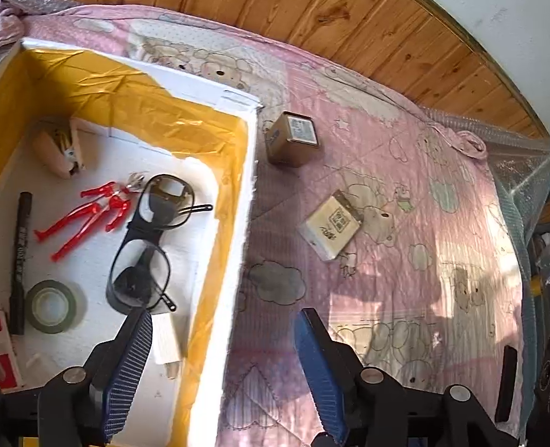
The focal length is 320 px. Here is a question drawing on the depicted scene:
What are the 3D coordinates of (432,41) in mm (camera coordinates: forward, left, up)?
(459, -303, 327)

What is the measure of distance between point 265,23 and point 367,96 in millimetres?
238

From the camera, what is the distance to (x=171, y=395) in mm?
245

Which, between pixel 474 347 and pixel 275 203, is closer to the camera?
pixel 275 203

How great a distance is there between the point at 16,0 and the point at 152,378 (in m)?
0.550

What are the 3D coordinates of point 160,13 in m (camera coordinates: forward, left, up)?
(0.376, 0.157, 0.319)

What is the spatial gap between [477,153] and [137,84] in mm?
732

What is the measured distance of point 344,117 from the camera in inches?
19.54

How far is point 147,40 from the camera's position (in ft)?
1.225

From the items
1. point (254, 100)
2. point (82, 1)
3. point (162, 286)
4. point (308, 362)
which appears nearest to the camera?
point (308, 362)

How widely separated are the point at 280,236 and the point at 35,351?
0.919 feet

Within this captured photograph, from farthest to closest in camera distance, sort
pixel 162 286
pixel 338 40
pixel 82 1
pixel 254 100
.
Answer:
pixel 338 40
pixel 82 1
pixel 162 286
pixel 254 100

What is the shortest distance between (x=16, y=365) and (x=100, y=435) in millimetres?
220

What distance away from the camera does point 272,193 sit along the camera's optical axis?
14.68 inches

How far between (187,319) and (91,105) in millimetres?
227

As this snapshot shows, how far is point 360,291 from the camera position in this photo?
38.5 cm

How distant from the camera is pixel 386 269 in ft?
1.376

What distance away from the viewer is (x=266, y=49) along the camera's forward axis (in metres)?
0.456

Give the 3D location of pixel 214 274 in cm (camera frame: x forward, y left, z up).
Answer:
(24.1, 4.7, -4.0)

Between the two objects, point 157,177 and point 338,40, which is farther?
point 338,40

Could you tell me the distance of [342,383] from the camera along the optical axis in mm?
76

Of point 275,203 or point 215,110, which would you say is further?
point 275,203

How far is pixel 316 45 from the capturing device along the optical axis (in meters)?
0.487
